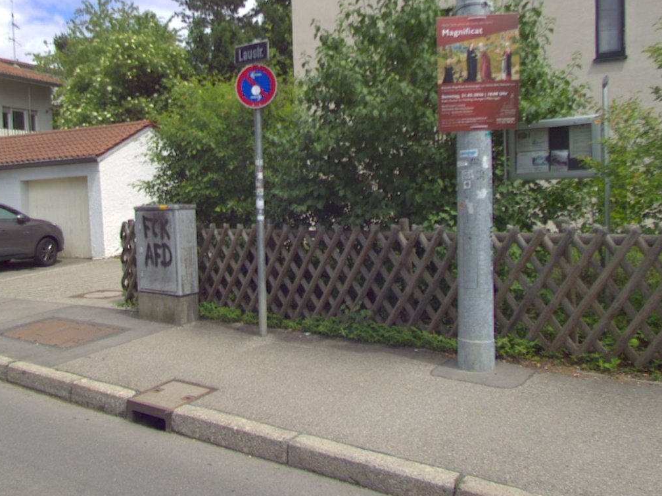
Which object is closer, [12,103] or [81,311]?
[81,311]

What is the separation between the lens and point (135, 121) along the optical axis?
20.8 m

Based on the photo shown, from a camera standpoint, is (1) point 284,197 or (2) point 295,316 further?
(1) point 284,197

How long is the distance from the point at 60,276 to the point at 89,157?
11.8 ft

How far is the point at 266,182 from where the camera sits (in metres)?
7.38

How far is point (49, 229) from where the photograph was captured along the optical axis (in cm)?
1509

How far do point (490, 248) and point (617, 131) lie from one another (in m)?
2.00

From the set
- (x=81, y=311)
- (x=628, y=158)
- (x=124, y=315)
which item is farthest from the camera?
(x=81, y=311)

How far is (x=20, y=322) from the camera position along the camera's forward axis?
7.90 m

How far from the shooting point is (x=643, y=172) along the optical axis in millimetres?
6072

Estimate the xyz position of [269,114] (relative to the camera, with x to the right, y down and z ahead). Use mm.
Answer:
(-753, -1570, 7874)

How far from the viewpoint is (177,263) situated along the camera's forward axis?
277 inches

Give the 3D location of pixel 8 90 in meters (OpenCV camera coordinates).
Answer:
(-15.65, -7.44, 29.76)

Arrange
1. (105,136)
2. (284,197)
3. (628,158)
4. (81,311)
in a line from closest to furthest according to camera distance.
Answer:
(628,158) < (284,197) < (81,311) < (105,136)

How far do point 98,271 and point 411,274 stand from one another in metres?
9.84

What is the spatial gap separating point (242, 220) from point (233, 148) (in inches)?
34.2

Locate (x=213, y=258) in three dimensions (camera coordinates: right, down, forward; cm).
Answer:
(-133, 12, 736)

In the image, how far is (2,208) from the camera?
558 inches

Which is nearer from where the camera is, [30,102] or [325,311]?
[325,311]

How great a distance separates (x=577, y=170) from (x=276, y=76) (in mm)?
2869

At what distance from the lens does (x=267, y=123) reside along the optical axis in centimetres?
769

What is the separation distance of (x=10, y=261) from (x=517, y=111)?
40.8 ft

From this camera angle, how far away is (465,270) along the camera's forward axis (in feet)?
18.9
